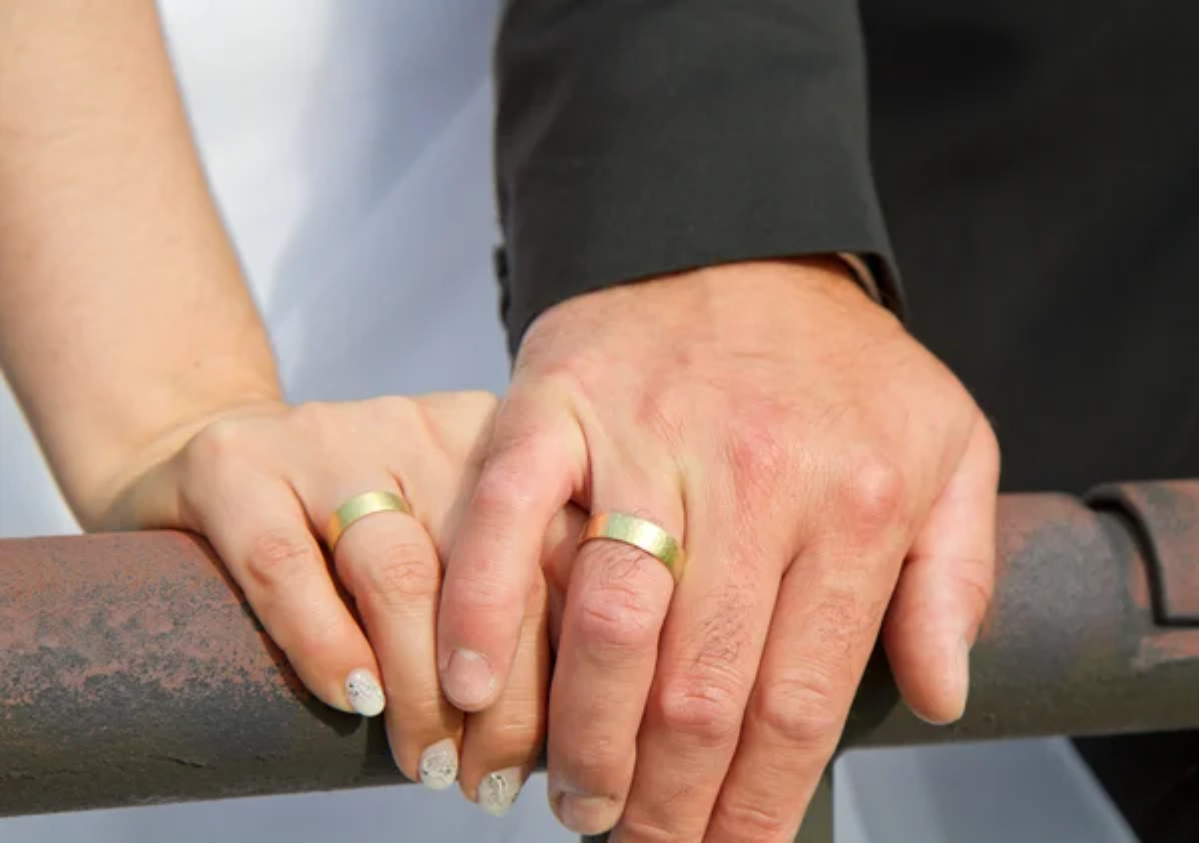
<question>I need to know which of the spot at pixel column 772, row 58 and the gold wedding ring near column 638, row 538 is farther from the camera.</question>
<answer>The spot at pixel column 772, row 58</answer>
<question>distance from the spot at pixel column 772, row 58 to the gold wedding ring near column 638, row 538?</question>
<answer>Approximately 0.151 metres</answer>
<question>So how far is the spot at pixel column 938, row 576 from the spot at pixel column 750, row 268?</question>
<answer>Approximately 0.094 metres</answer>
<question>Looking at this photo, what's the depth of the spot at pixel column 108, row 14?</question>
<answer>Approximately 0.487 metres</answer>
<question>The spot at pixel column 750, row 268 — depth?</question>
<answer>Approximately 0.437 metres</answer>
